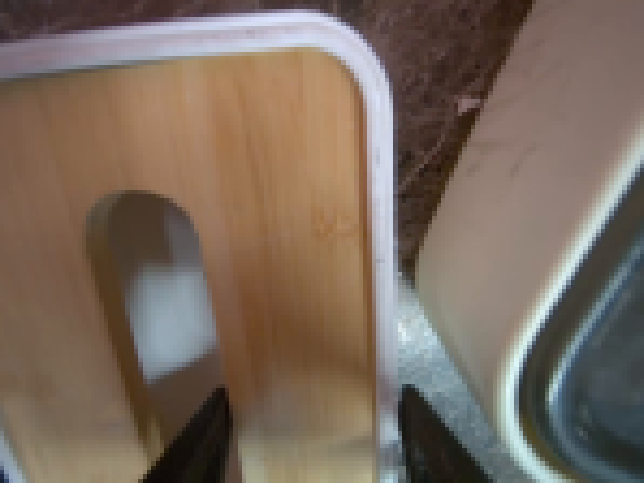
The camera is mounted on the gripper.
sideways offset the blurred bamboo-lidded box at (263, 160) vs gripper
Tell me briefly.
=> 11 millimeters left.
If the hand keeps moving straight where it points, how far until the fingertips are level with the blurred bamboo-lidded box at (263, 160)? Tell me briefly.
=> Roughly 6 millimeters ahead of the tips.
